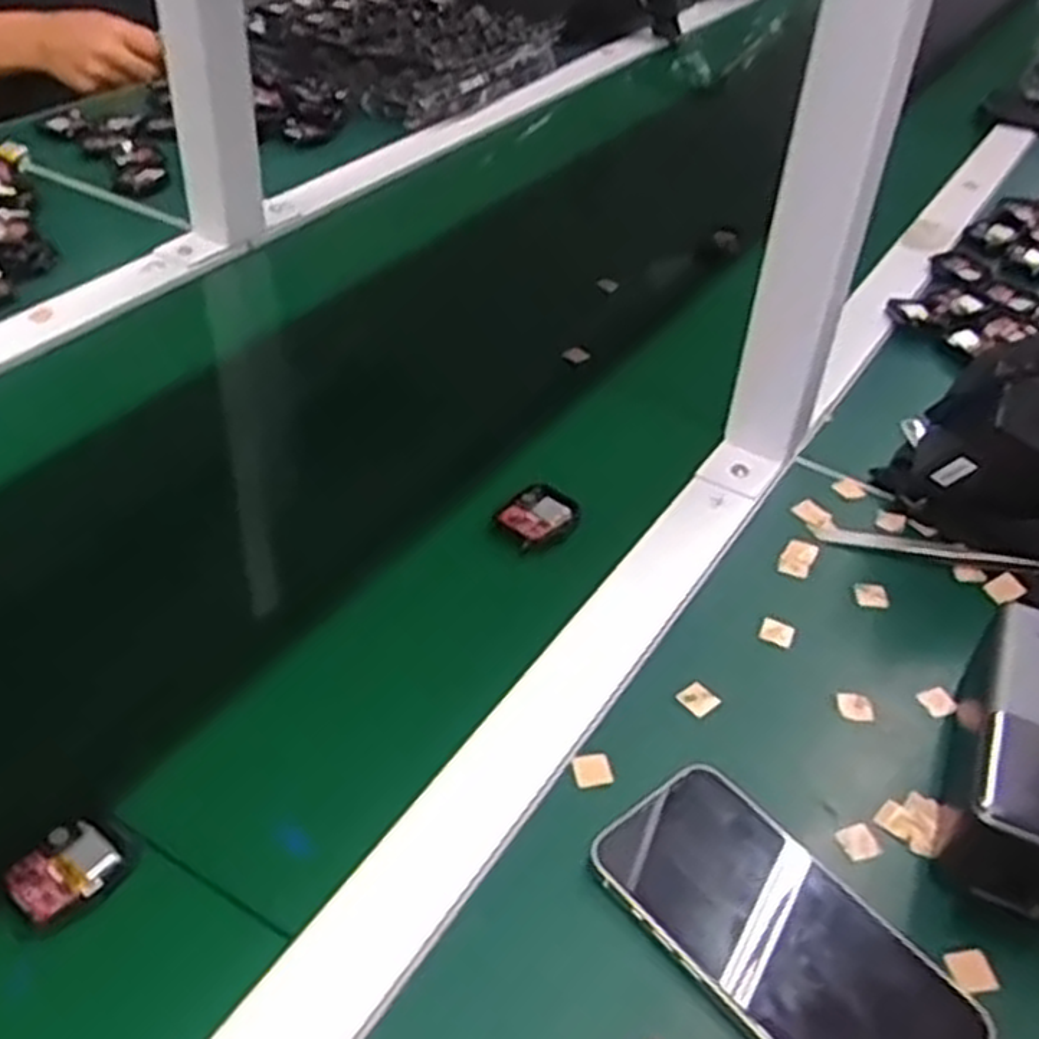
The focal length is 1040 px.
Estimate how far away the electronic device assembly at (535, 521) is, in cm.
56.9
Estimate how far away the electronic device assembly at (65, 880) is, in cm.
39.2
